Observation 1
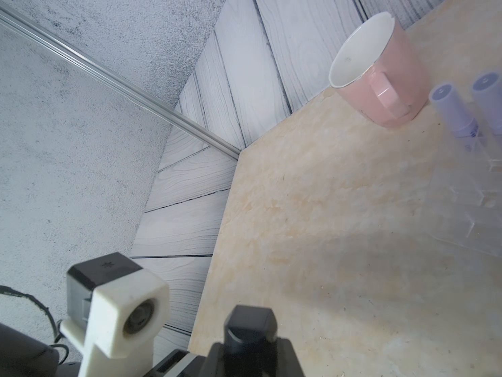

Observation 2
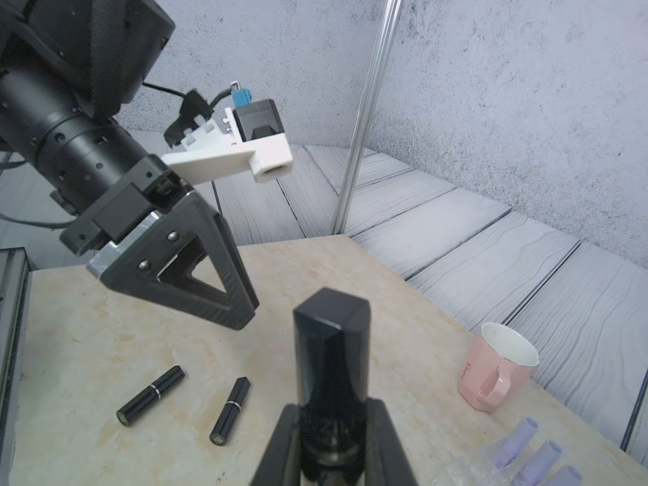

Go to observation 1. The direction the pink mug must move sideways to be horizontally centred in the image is left.
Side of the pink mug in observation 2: right.
